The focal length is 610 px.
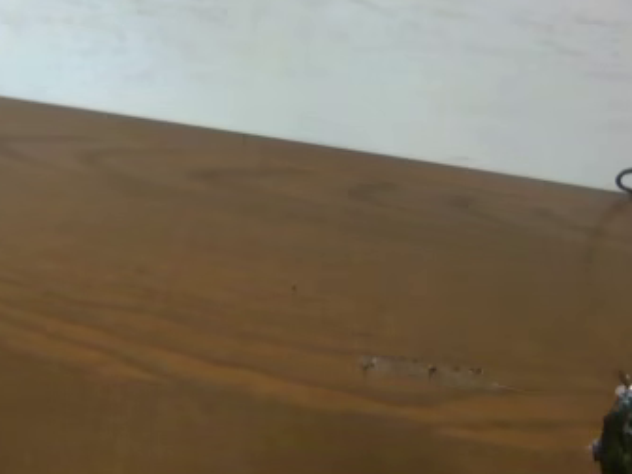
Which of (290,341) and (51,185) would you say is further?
(51,185)

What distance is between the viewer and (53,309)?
0.36 m

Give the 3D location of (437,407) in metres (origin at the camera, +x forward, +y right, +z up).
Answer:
(0.333, 0.065, -0.092)

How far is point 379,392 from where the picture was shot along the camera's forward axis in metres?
0.34

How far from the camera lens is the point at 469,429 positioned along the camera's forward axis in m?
0.32

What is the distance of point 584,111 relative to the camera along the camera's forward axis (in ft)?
1.89

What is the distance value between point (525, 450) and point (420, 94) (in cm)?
35.9

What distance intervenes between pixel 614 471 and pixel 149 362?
0.28m

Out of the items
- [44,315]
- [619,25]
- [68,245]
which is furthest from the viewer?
[619,25]

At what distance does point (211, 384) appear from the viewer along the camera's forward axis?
1.064 ft

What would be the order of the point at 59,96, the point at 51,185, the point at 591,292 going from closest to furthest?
1. the point at 591,292
2. the point at 51,185
3. the point at 59,96

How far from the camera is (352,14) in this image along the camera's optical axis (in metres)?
0.55

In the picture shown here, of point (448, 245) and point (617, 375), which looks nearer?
point (617, 375)

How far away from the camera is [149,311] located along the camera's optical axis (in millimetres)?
368

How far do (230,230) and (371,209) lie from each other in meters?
0.12

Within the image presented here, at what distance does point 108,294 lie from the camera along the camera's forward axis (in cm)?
37.7

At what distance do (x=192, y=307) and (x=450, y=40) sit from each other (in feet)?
1.13

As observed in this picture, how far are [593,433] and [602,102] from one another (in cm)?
34.9

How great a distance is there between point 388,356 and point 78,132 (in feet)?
1.25

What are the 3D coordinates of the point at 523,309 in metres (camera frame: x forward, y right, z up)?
(0.420, 0.140, -0.049)

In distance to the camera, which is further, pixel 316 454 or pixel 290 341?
pixel 290 341

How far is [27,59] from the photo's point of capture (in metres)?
0.60

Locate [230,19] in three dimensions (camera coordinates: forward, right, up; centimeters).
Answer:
(56.1, -7.9, 20.0)
